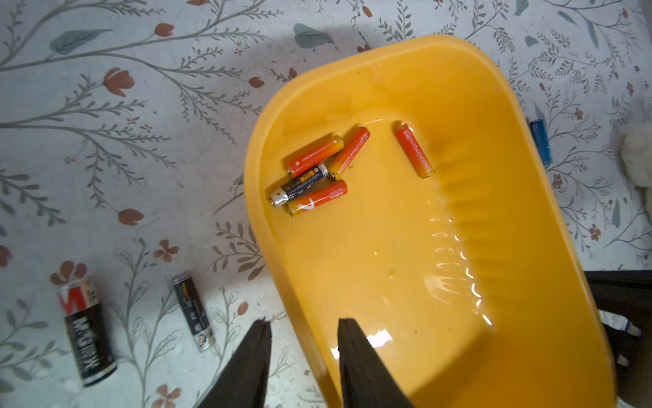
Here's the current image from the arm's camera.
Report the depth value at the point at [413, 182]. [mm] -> About 177 millimeters from the camera.
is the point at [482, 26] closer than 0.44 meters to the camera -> yes
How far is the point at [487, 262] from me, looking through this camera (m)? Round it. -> 0.17 meters or so.
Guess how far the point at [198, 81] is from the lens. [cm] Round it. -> About 15 centimeters.
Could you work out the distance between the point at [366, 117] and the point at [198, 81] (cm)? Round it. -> About 12 centimeters apart.
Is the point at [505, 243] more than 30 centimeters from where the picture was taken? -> no
